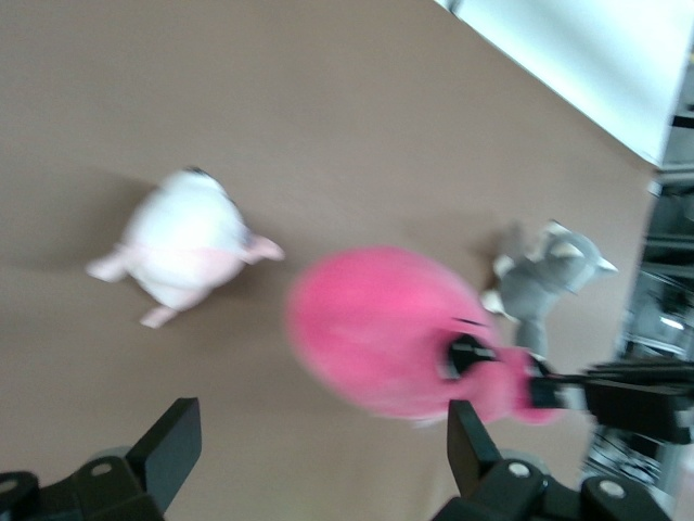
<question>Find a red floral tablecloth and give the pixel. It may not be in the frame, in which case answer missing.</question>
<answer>missing</answer>
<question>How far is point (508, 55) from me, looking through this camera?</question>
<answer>From the look of it, point (508, 55) is 765 millimeters from the camera.</answer>
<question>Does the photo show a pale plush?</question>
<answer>Yes</answer>
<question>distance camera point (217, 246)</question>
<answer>In camera coordinates, point (217, 246) has a depth of 383 millimeters.</answer>
